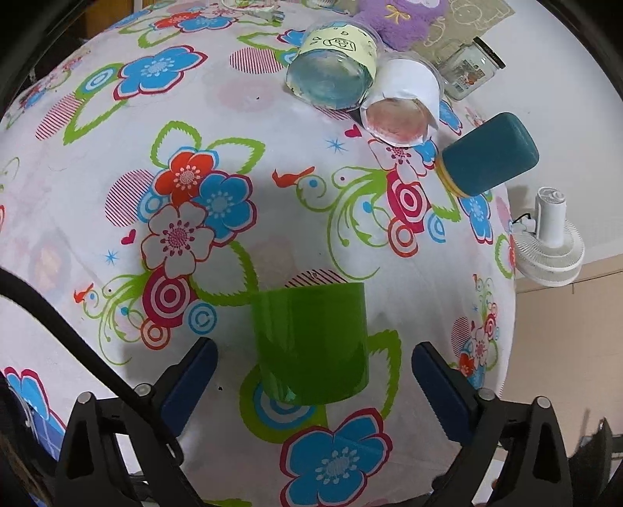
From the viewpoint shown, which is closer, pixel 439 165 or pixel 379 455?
pixel 379 455

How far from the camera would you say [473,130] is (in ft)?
0.533

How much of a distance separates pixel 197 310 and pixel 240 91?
6.43 inches

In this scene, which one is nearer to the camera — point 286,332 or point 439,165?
point 286,332

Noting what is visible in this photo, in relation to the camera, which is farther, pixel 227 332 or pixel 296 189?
pixel 296 189

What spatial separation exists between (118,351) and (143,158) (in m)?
0.115

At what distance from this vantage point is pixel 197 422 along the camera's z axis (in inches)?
3.89

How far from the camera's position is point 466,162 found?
178mm

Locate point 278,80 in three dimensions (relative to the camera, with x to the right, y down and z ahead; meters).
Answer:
(-0.030, -0.166, 0.156)

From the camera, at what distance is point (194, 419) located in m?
0.099

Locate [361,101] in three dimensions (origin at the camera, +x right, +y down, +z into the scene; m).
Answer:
(0.037, -0.133, 0.149)

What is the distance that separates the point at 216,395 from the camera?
0.349 ft

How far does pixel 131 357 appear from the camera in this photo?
0.093 metres

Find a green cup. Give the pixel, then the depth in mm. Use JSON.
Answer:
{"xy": [312, 339], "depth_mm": 86}

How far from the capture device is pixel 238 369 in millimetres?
114

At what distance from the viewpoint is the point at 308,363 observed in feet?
0.282

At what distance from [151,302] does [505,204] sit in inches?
17.61

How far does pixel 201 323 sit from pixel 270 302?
4.8 centimetres
